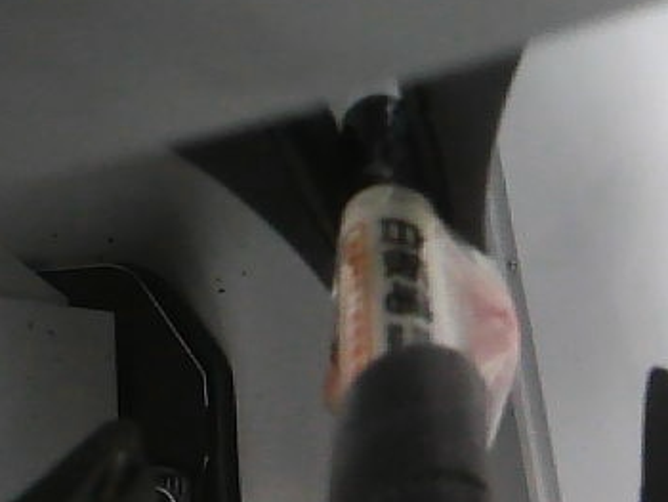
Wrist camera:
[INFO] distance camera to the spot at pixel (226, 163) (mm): 139
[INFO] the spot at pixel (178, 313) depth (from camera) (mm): 1059
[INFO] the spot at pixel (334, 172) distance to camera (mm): 154
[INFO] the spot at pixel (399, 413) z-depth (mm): 108
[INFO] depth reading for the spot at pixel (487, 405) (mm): 127
